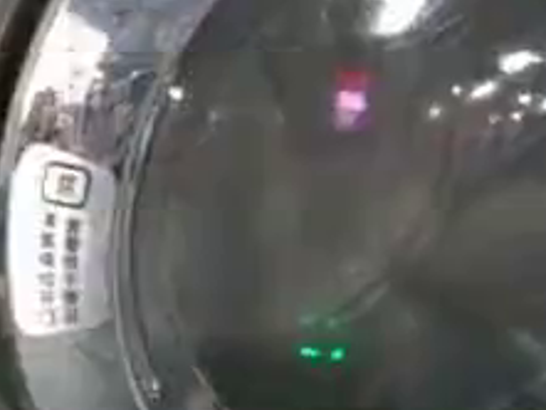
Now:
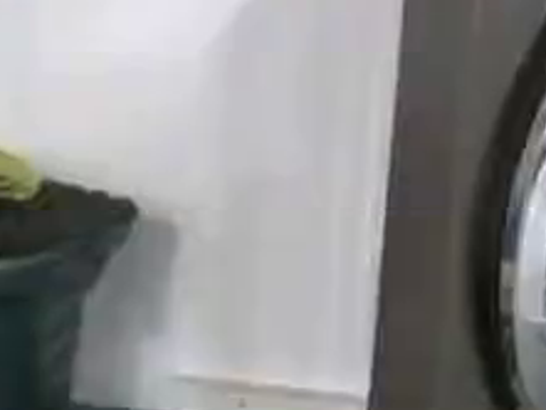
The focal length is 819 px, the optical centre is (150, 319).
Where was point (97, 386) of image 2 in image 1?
out of view
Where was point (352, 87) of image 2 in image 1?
out of view
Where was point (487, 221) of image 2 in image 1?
out of view
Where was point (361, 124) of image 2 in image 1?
out of view
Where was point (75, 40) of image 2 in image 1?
out of view
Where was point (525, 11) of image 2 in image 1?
out of view
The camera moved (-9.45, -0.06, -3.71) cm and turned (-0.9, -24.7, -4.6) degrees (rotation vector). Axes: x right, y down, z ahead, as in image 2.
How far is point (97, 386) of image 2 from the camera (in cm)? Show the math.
In image 1: out of view, so can't triangulate
Depth by eye ~ 147.0 cm
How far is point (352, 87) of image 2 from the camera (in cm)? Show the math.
In image 1: out of view, so can't triangulate
Depth by eye ~ 119.6 cm
